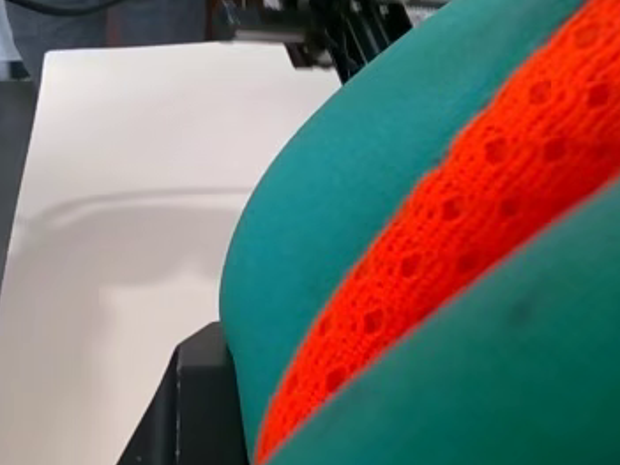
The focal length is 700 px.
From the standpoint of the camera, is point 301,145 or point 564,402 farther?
point 301,145

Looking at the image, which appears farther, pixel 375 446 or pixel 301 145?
pixel 301 145

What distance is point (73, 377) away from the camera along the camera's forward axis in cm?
33.4

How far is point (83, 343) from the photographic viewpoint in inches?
13.94

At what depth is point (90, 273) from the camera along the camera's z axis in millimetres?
400

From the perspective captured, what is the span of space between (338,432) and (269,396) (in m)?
0.012

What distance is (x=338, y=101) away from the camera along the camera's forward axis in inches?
3.21

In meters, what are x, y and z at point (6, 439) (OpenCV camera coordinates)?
(-0.140, 0.096, 0.300)

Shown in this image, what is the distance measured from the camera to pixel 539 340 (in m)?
0.051

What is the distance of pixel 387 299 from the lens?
6.3cm

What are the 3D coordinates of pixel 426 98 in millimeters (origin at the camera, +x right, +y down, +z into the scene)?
(11, -13, 69)

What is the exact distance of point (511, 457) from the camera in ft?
0.166

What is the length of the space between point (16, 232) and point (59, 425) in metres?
0.161

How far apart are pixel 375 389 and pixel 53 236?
0.405 metres

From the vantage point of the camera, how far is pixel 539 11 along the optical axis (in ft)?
0.218

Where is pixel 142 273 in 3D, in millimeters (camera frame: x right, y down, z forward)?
(-100, 24, 404)

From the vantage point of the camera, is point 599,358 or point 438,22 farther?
point 438,22

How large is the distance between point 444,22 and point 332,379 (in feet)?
0.128

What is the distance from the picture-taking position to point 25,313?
1.200ft

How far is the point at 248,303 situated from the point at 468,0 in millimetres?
38
